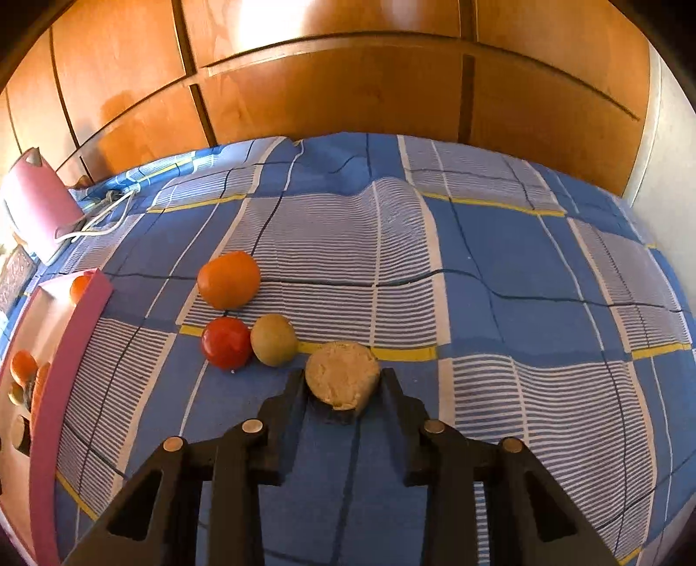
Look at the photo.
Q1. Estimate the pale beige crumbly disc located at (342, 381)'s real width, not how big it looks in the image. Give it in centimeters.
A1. approximately 3.1 cm

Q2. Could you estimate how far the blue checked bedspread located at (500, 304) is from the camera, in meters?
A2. approximately 0.149 m

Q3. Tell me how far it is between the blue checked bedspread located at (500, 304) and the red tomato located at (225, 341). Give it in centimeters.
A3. approximately 16.4 cm

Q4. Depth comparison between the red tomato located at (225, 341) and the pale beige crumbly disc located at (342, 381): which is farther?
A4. the red tomato

